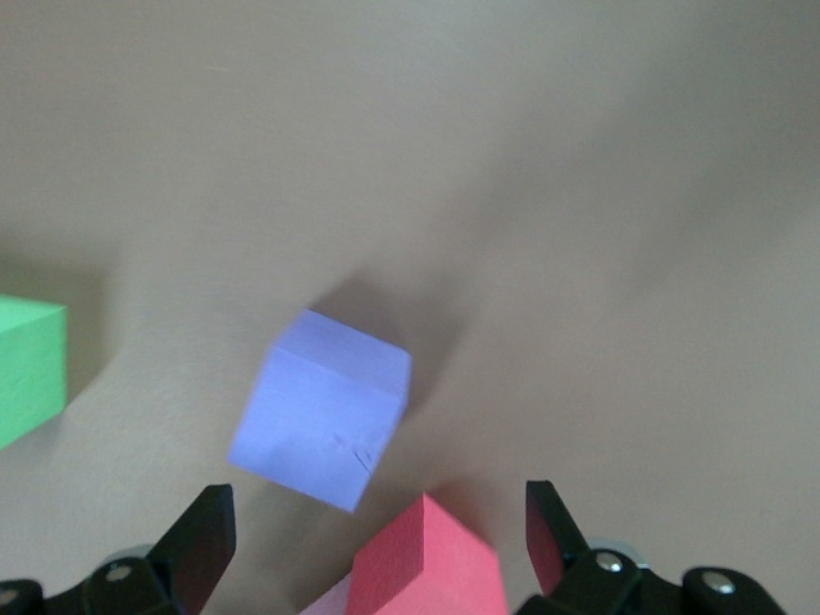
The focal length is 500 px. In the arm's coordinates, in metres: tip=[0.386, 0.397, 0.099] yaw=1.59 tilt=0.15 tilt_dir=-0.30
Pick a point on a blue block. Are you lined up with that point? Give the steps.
Blue block: pixel (328, 397)
Going straight down, the gripper lands at: (391, 422)
Error right in the picture ≈ -0.027 m
Error up in the picture ≈ 0.011 m
Picture right, in the arm's axes = (cos(yaw), sin(yaw)) = (cos(1.59), sin(1.59)) = (-0.019, 1.000)
Picture up, in the arm's axes = (-sin(yaw), cos(yaw)) = (-1.000, -0.019)
Move = error right × picture right + error up × picture up = -0.027 × (-0.019, 1.000) + 0.011 × (-1.000, -0.019) = (-0.010, -0.027) m
Goal = tip + move = (0.386, 0.397) + (-0.010, -0.027) = (0.376, 0.370) m
Distance to move = √((-0.010)² + (-0.027)²) = 0.029 m
Lined up (within 0.02 m)? 0.029 ≥ 0.02, so no
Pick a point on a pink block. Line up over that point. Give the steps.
Pink block: pixel (426, 566)
Going straight down, the gripper lands at: (391, 422)
Error right in the picture ≈ 0.015 m
Error up in the picture ≈ -0.074 m
Picture right, in the arm's axes = (cos(yaw), sin(yaw)) = (cos(1.59), sin(1.59)) = (-0.019, 1.000)
Picture up, in the arm's axes = (-sin(yaw), cos(yaw)) = (-1.000, -0.019)
Move = error right × picture right + error up × picture up = 0.015 × (-0.019, 1.000) + (-0.074) × (-1.000, -0.019) = (0.074, 0.016) m
Goal = tip + move = (0.386, 0.397) + (0.074, 0.016) = (0.460, 0.413) m
Distance to move = √(0.074² + 0.016²) = 0.076 m
Lined up to begin with (within 0.02 m)? 0.076 ≥ 0.02, so no
